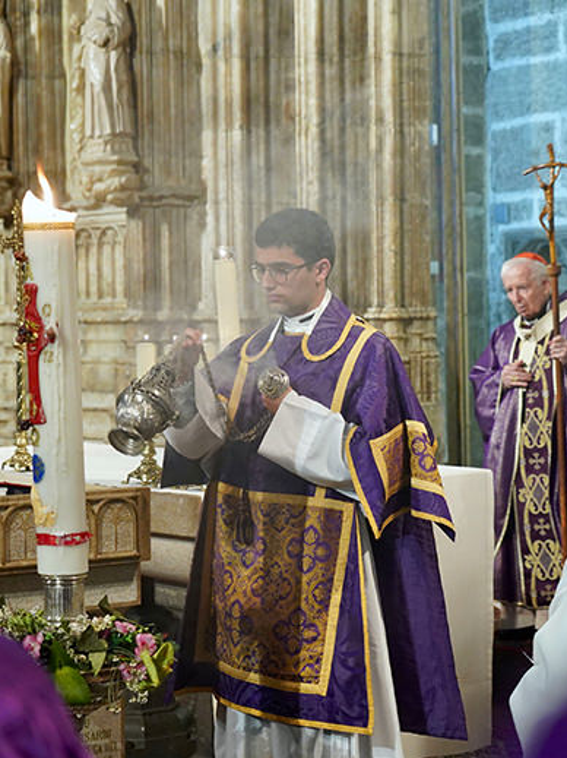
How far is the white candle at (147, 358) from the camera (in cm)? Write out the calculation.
Opposite edges: (144, 333), (144, 374)
True size ≈ 15.3 cm
Size in the image = 374 − 333 = 41 px
Focal length ≈ 1440 px
Depth = focal length × true size / size in the image = 1440 × 15.3 / 41 = 537.4 cm
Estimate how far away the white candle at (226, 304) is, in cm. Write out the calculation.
Opposite edges: (219, 246), (226, 345)
True size ≈ 21.2 cm
Size in the image = √((226 − 219)² + (345 − 246)²) = 99 px
Depth = focal length × true size / size in the image = 1440 × 21.2 / 99 = 308.4 cm
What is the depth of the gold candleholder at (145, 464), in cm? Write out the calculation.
Opposite edges: (152, 440), (152, 487)
True size ≈ 16.0 cm
Size in the image = 487 − 440 = 47 px
Depth = focal length × true size / size in the image = 1440 × 16.0 / 47 = 490.2 cm
